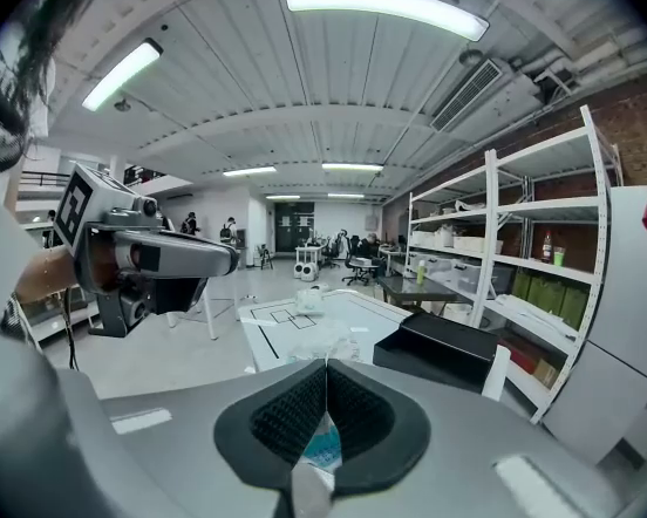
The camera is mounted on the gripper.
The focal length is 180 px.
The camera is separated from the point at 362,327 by 582 millimetres.
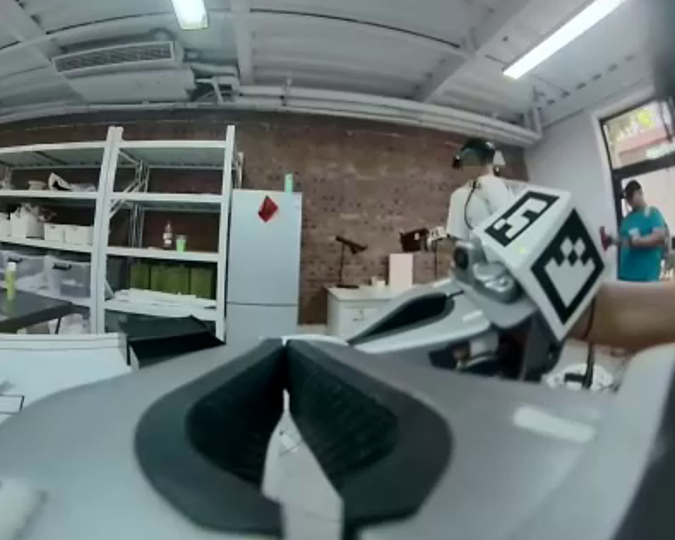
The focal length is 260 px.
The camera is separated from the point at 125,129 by 1941 millimetres.
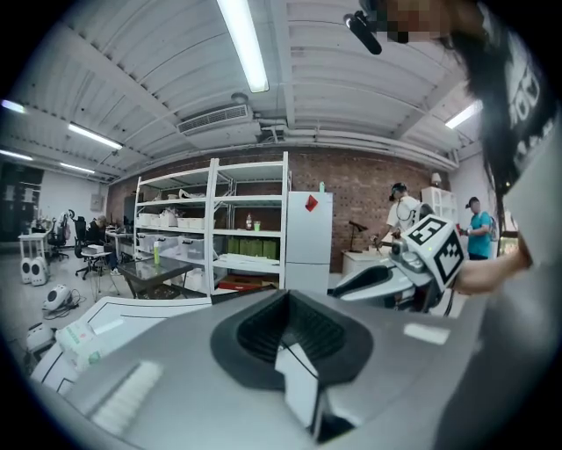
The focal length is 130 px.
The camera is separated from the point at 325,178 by 2191 millimetres.
